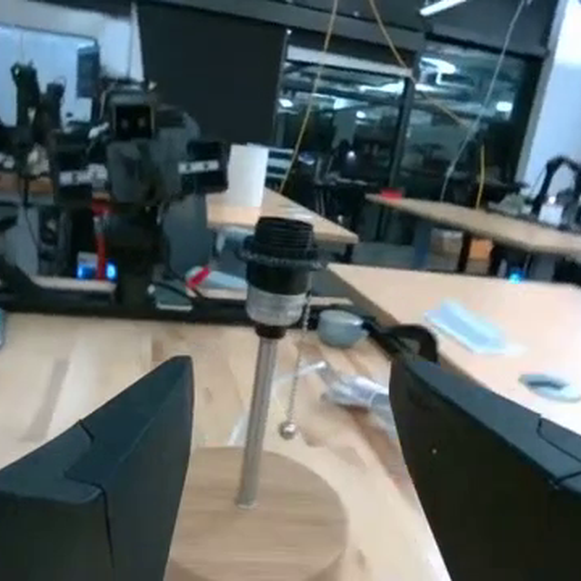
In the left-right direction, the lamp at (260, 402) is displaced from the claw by 0.9 cm left.
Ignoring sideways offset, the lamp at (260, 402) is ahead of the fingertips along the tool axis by 18.9 cm.
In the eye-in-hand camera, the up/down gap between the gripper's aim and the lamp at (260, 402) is 12.9 cm down.
